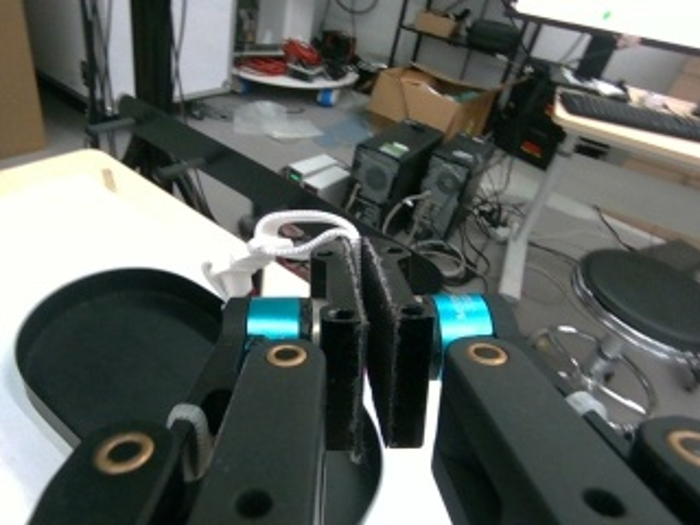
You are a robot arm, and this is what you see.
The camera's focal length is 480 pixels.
1. I'm trying to tell which is farther from the camera, the surface at (639, 123) or the surface at (379, 162).
the surface at (379, 162)
2. how far the surface at (648, 82) from the surface at (677, 31)
Use cm.
123 centimeters
3. How far away from the viewer does the surface at (302, 38) sit? Use cm.
304 centimeters
4. Tell me how far it is between the surface at (379, 162) and the surface at (657, 112). Use cm.
76 centimeters
5. How far does the surface at (657, 112) lie from the point of view of this shot? Use cm.
134 centimeters
6. Please verify whether the lens is less than 600 centimeters from the surface at (414, 84). (yes/no)
yes
7. Tell me if the surface at (648, 82) is nearer to the camera than 600 centimeters. (yes/no)
yes
8. How far away does the surface at (677, 31) sit from the point where this was shot? Use cm.
134 centimeters
